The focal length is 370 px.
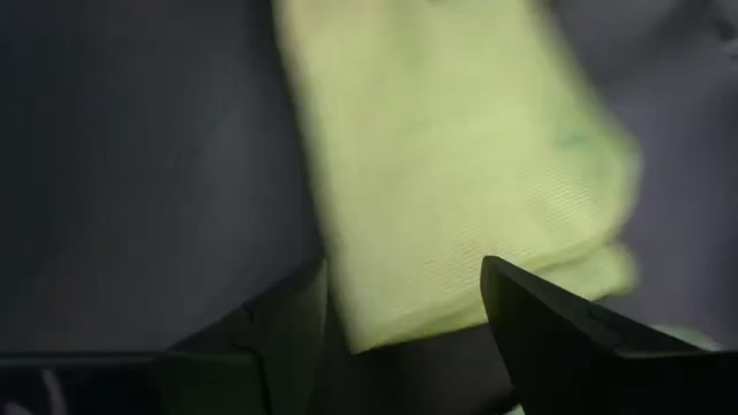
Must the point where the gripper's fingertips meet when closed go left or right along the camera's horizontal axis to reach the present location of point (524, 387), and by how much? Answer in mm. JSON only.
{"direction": "right", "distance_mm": 24}

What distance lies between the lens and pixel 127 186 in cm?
12.9

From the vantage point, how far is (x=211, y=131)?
0.145 m

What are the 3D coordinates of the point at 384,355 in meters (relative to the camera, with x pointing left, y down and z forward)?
(-0.004, 0.051, 0.132)

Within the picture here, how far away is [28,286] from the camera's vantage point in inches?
4.39

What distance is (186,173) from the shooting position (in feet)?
0.448

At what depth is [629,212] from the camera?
18.4 centimetres

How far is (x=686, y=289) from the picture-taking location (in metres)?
0.175

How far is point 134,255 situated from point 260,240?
0.132 ft

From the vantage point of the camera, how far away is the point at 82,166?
128 millimetres

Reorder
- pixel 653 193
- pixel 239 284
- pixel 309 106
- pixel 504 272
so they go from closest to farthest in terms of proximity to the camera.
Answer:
pixel 504 272, pixel 239 284, pixel 309 106, pixel 653 193

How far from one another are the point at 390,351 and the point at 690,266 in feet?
0.520

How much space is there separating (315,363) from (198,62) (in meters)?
0.131

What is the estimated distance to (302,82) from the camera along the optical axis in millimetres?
159

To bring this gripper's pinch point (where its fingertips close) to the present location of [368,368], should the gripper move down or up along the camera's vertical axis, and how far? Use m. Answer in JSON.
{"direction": "down", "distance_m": 0.035}

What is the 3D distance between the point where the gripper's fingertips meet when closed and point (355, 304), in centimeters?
2.7

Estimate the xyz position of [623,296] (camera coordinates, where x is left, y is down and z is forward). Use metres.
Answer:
(-0.112, 0.038, 0.165)

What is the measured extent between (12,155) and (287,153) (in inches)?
3.55

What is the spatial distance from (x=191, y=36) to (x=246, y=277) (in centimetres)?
10.7

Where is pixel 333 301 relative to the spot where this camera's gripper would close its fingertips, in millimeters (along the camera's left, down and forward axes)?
(24, 13, 24)

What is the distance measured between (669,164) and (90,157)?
275mm

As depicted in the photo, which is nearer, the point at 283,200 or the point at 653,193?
the point at 283,200

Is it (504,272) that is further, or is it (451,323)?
(451,323)

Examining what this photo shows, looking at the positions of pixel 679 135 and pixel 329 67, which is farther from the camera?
pixel 679 135

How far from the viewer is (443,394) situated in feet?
0.432

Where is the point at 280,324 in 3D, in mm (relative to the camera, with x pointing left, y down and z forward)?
(16, 20, 67)

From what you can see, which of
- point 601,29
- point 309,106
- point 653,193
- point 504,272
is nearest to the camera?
point 504,272
